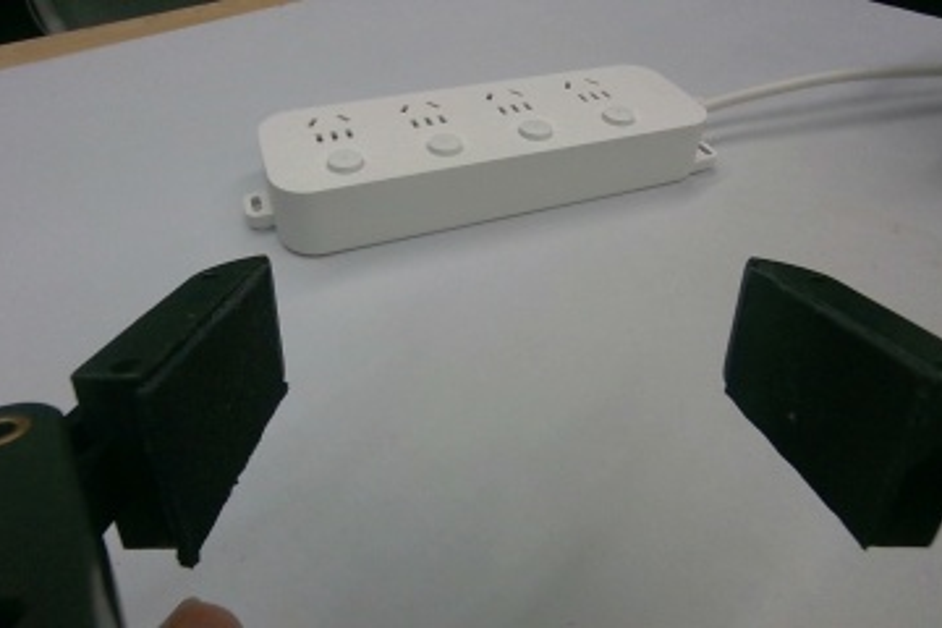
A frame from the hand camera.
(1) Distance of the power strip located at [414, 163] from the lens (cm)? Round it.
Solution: 23 cm.
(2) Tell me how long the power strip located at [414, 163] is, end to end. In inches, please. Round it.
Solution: 8 in.
